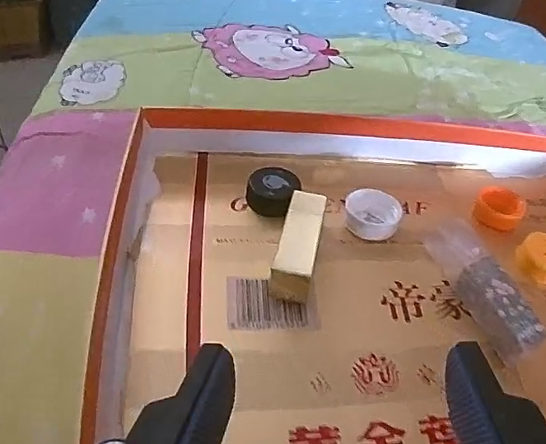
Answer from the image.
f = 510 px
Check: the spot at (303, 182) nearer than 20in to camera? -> yes
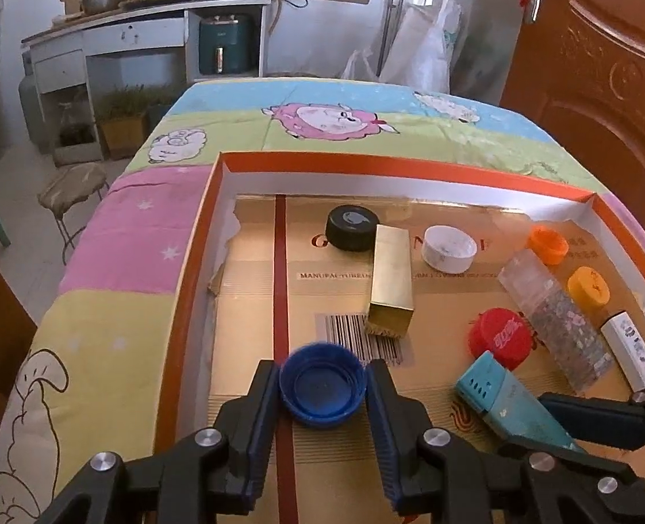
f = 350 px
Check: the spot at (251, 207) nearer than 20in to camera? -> yes
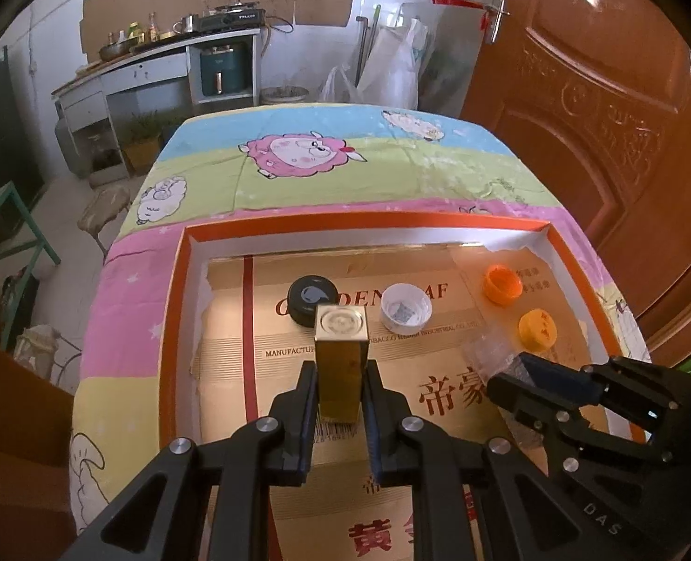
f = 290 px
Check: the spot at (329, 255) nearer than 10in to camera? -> yes
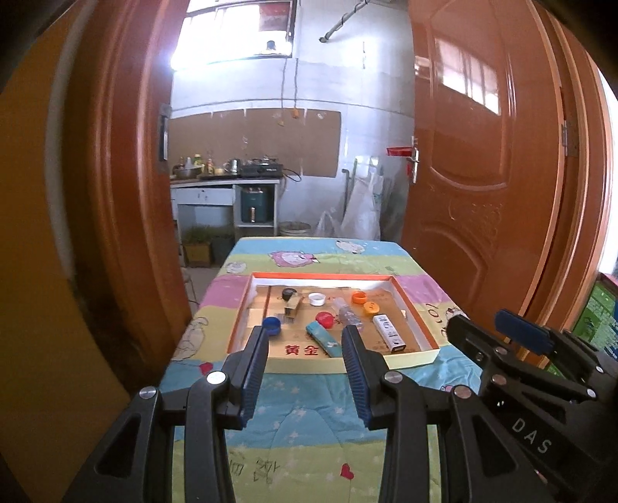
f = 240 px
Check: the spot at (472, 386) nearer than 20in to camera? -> yes
